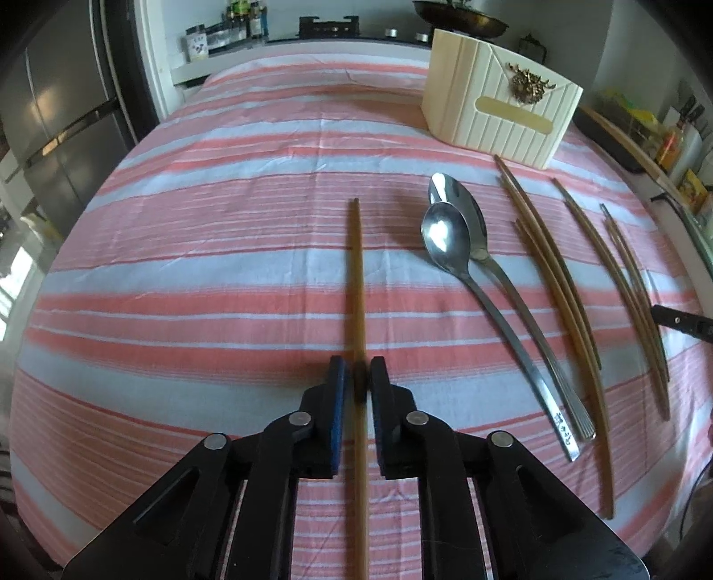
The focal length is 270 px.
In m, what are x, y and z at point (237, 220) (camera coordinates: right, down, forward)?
(-0.081, -0.052, 0.175)

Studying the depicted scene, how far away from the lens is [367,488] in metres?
0.097

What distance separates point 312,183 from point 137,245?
0.148 m

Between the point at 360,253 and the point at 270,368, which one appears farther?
the point at 360,253

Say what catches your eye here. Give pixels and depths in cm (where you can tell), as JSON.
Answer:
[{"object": "fridge", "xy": [58, 134]}, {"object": "single wooden chopstick", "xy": [356, 277], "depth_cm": 15.4}]

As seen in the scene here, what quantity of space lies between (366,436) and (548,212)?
0.801ft

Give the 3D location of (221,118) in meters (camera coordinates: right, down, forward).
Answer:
(-0.175, -0.234, 0.276)

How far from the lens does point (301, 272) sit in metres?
0.154

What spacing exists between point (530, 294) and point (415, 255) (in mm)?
82

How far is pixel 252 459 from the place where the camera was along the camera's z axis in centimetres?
6.6

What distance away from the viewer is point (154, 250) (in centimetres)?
16.0

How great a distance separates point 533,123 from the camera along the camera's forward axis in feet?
0.663

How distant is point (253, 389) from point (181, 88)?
80.8cm

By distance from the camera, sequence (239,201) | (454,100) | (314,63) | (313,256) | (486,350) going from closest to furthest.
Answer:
1. (486,350)
2. (313,256)
3. (239,201)
4. (454,100)
5. (314,63)

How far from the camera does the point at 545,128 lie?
0.662 feet

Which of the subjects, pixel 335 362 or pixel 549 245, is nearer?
pixel 335 362

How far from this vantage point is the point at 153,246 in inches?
6.36

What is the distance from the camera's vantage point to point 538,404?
4.60 inches
